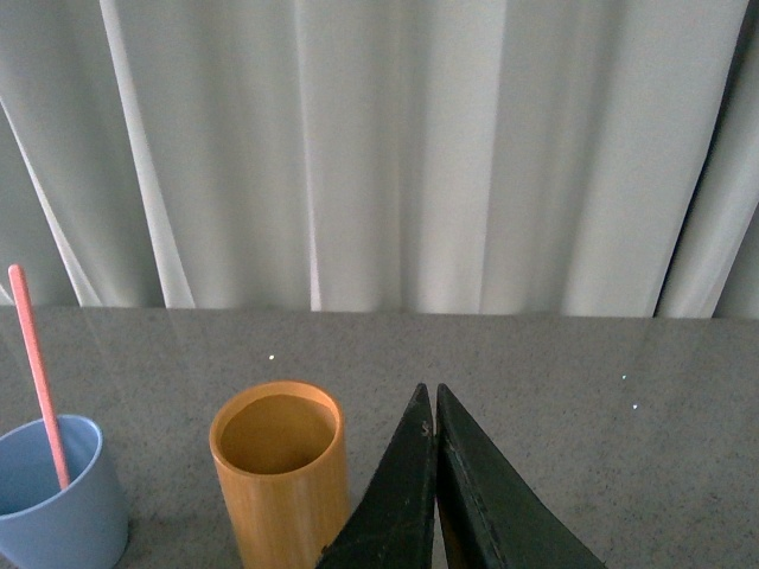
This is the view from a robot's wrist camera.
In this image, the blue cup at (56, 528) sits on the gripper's left.
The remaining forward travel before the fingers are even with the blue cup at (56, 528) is 98 mm.
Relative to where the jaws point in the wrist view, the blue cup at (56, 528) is 199 mm down.
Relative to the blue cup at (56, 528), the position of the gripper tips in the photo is higher.
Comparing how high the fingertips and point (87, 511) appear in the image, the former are higher.
